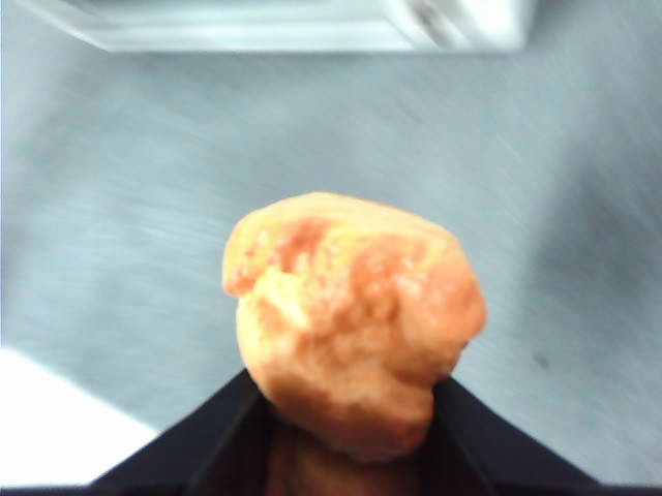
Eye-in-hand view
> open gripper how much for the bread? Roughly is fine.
Just about 5 cm.
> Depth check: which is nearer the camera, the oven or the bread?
The bread is in front.
